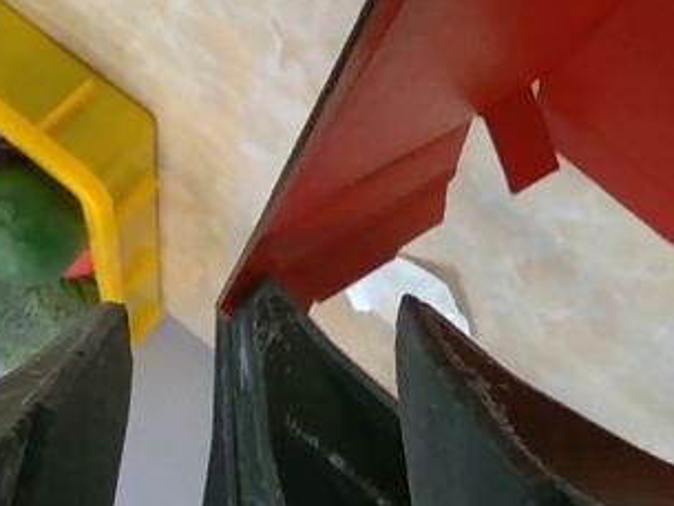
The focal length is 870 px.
How much distance separates the camera from point (617, 102) (m)? A rough figure will do. Reply in plain English.
Answer: Point (617, 102) sits about 0.25 meters away.
How much distance separates the camera from point (341, 257) (m)? A rough figure will do. Reply in plain English.
Answer: Point (341, 257) sits about 0.24 meters away.
How much distance separates the camera from point (51, 310) (m)? A rough figure will do. Reply in plain English.
Answer: Point (51, 310) sits about 0.63 meters away.
